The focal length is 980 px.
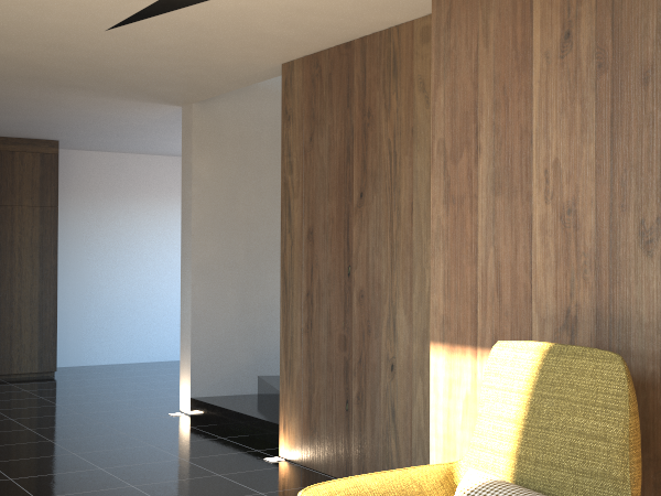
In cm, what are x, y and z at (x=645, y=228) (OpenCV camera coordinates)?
(98, -6, 303)

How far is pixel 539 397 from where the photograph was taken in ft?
9.88

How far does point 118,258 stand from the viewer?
41.1 ft

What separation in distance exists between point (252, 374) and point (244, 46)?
11.4 feet

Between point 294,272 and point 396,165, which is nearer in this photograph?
point 396,165

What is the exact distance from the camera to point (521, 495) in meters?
2.86

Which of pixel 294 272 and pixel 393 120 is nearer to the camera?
pixel 393 120

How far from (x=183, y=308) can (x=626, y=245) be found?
235 inches

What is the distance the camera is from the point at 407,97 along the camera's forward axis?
547cm

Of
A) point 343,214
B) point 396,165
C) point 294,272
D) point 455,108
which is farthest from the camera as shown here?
point 294,272

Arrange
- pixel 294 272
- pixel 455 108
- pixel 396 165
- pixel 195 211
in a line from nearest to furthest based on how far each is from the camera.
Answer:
pixel 455 108
pixel 396 165
pixel 294 272
pixel 195 211

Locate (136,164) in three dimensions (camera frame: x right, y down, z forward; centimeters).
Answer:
(-251, -107, 1265)

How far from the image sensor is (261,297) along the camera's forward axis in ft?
28.6

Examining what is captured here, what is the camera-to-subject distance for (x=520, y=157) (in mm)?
3515

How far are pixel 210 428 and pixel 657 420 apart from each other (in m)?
5.30

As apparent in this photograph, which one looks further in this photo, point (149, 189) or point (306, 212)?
point (149, 189)

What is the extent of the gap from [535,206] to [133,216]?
9761 millimetres

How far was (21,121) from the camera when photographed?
31.9 feet

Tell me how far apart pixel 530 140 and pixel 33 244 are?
864 centimetres

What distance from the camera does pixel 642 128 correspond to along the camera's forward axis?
3.04 m

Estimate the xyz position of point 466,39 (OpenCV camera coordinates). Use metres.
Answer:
(0.53, -0.81, 3.78)

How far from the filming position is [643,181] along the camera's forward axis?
3038mm

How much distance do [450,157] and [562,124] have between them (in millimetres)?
614
